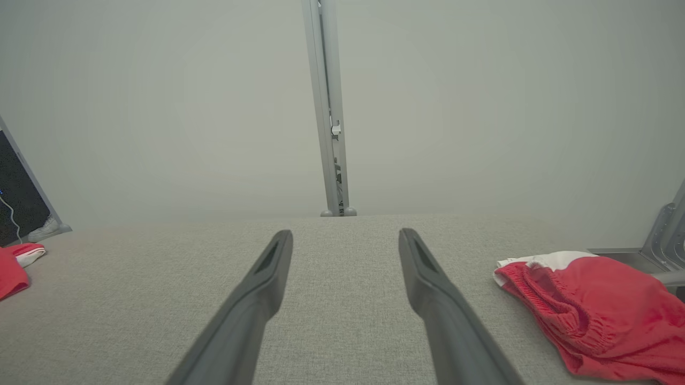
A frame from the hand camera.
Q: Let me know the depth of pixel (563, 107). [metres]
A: 0.632 metres.
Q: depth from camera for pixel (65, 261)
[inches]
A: 16.9 inches.
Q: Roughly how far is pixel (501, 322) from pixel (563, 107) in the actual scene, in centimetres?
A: 65.8 centimetres.
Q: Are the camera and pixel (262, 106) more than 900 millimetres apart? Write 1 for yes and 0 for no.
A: 0
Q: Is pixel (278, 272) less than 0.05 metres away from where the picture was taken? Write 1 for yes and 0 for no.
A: 0
